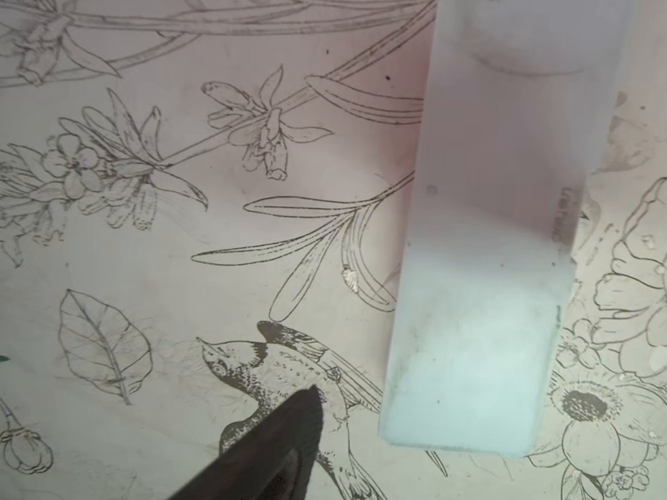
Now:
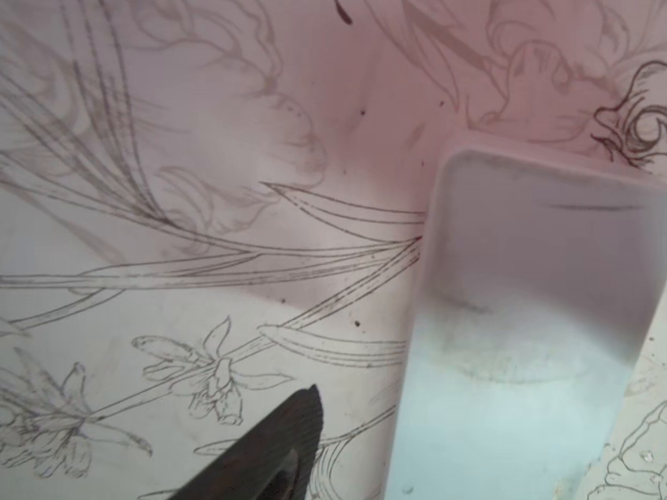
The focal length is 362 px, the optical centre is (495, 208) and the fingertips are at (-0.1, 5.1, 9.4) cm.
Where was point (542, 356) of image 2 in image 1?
[545, 47]
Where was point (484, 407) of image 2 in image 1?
[497, 105]
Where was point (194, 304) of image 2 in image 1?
[255, 51]
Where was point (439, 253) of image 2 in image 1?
out of view
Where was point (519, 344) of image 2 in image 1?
[525, 33]
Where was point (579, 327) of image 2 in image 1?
[574, 20]
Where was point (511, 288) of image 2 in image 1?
out of view
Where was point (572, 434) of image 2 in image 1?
[574, 139]
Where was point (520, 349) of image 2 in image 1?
[526, 38]
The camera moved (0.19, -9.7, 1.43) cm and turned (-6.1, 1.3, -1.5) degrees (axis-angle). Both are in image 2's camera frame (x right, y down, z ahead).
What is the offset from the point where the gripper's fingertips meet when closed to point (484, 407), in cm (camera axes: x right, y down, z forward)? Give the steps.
In image 1: (497, 105)
Lens distortion: small
Corrected for the turn = (497, 105) rotated by (6.1, -1.3, 1.5) degrees = (492, 62)
Shift in y = 62 - 407 = -345 px
Pixels from centre = 62 - 208 = -146 px
Depth = (focal length × move down - pixels from centre × move ahead) / shift = (362 × (-9.7) - (-146) × 1.43) / (-345) = (-3511.4 - (-208.78)) / (-345) = -3302.62 / (-345) = 9.6 cm
Right of the camera ≈ -0.3 cm
Down from the camera ≈ 4.9 cm
From the fingertips = (right, down, depth) - fingertips = (-0.3, 4.9, 9.6) - (-0.1, 5.1, 9.4) = (-0.2, -0.2, 0.2) cm
Between the fingers? yes
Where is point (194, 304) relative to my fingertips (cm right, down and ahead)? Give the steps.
In image 1: (255, 51)
Lens distortion: small
Corrected for the turn = (255, 51) rotated by (6.1, -1.3, 1.5) degrees = (234, -7)
Shift in y = -7 - 304 = -311 px
Pixels from centre = -7 - 208 = -215 px
Depth = (focal length × move down - pixels from centre × move ahead) / shift = (362 × (-9.7) - (-215) × 1.43) / (-311) = (-3511.4 - (-307.45)) / (-311) = -3203.95 / (-311) = 10.3 cm
Right of the camera = (x - centre x) × depth / focal length = (194 - 495) × 10.3 / 362 = -8.6 cm
Down from the camera = (y - centre y) × depth / focal length = (304 - 208) × 10.3 / 362 = 2.7 cm
From the fingertips = (right, down, depth) - fingertips = (-8.6, 2.7, 10.3) - (-0.1, 5.1, 9.4) = (-8.5, -2.4, 0.9) cm
Between the fingers? no
